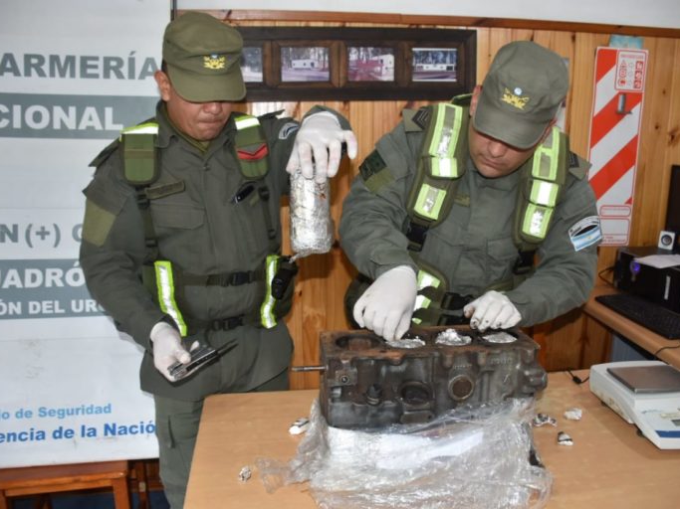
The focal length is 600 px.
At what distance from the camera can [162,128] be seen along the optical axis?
1799 millimetres

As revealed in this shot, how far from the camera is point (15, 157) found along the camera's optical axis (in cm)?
227

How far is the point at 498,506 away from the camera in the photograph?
4.36ft

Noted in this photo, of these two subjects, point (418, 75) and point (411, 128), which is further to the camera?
point (418, 75)

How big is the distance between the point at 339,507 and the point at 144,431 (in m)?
1.43

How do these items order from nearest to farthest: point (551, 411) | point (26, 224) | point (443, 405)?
point (443, 405) → point (551, 411) → point (26, 224)

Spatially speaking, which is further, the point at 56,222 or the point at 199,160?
the point at 56,222

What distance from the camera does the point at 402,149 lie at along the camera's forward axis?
1.89 meters

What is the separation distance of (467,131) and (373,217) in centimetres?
40

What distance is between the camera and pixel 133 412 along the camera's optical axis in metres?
2.48

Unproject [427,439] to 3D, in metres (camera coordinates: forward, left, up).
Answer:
(1.43, -0.21, -0.45)

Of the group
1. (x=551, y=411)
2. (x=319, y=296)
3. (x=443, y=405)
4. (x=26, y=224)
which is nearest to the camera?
(x=443, y=405)

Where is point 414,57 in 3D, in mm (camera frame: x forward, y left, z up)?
(2604, -326, 863)

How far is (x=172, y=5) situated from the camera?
2364 mm

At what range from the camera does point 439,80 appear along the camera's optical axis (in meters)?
2.64

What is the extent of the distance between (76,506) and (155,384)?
4.38 feet

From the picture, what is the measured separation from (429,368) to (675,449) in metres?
0.71

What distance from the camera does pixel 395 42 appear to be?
257 cm

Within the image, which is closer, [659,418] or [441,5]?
[659,418]

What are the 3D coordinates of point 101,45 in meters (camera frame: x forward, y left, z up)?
(2.24, 0.89, 0.79)

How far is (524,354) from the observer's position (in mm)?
1482

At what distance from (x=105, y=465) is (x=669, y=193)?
2.92 meters

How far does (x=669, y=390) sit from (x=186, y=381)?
1.42 meters
